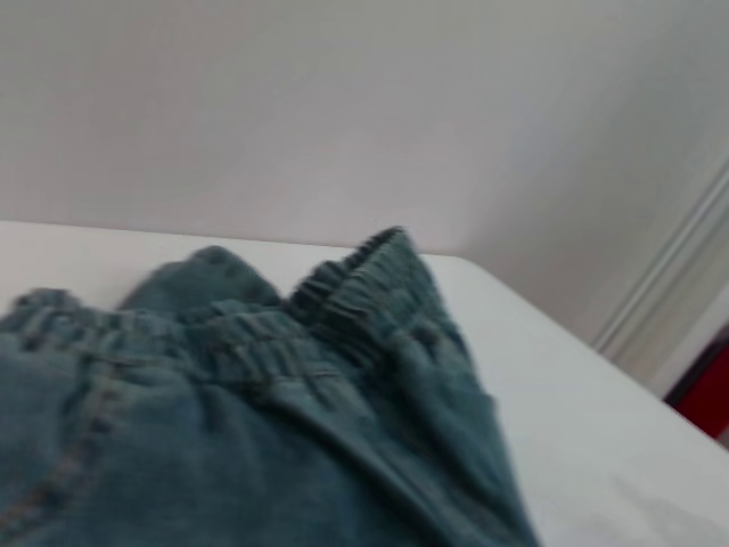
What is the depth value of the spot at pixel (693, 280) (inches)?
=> 78.3 inches.
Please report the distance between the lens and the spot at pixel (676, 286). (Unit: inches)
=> 79.5 inches.
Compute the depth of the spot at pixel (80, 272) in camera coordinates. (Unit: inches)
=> 13.5 inches.
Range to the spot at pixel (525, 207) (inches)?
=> 29.9 inches.
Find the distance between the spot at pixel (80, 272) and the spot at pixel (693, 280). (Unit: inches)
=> 77.8 inches.
